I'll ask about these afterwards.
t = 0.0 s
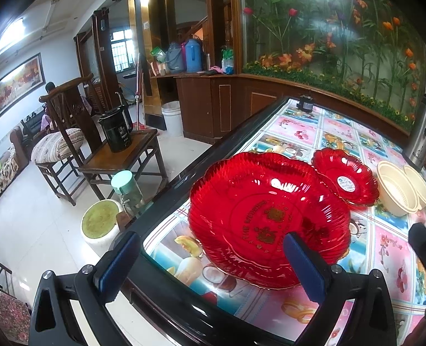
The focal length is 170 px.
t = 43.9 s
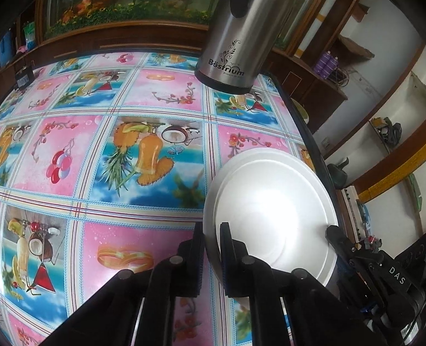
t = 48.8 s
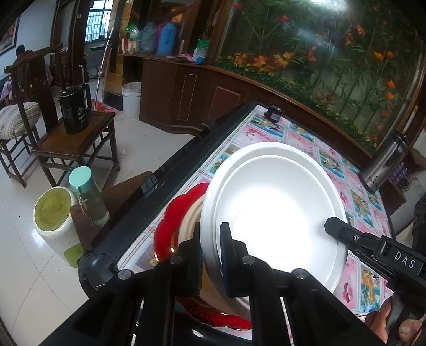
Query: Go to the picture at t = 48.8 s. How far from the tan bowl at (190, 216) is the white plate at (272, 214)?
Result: 82 mm
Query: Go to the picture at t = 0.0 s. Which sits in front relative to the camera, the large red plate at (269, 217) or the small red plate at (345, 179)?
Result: The large red plate
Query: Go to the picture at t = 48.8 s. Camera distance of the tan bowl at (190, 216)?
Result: 156 mm
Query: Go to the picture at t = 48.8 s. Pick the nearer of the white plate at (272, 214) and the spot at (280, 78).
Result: The white plate at (272, 214)
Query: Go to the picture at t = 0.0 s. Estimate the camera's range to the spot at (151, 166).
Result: 1456 mm
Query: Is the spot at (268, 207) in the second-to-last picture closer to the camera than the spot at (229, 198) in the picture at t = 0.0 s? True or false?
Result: True
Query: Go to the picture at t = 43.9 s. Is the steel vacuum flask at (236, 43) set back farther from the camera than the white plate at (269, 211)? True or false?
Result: True
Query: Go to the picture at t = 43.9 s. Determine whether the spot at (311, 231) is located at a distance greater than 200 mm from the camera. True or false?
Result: False
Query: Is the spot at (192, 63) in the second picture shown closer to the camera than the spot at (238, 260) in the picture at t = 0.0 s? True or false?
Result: False
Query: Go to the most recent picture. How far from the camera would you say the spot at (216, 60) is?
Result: 1263 mm
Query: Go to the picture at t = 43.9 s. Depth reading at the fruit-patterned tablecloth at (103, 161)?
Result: 164 mm
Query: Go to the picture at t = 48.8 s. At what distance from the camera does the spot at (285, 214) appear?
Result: 164 mm
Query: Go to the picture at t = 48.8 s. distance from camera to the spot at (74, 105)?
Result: 593 mm
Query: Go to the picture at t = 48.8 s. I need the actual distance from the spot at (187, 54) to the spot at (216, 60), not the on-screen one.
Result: 257 mm
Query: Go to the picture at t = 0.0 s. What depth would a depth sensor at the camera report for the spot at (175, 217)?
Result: 226 mm
